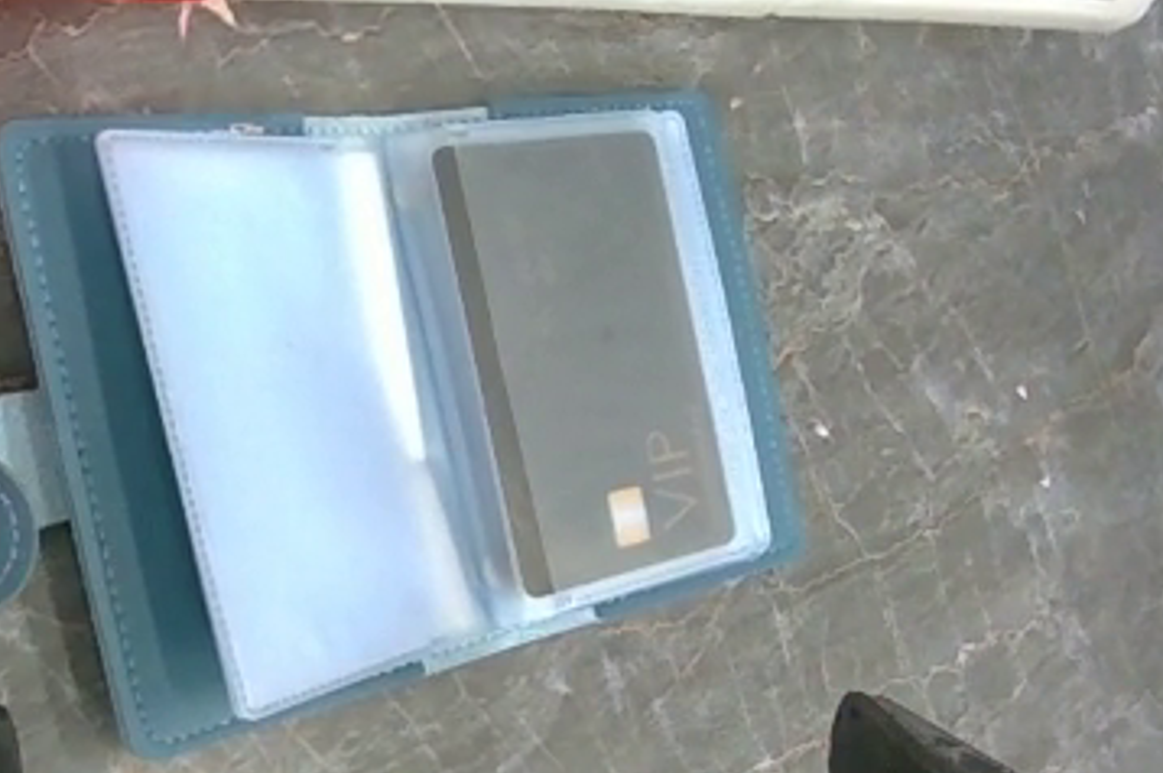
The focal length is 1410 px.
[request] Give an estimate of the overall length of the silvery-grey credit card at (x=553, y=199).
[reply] I'd say 8.4 cm.
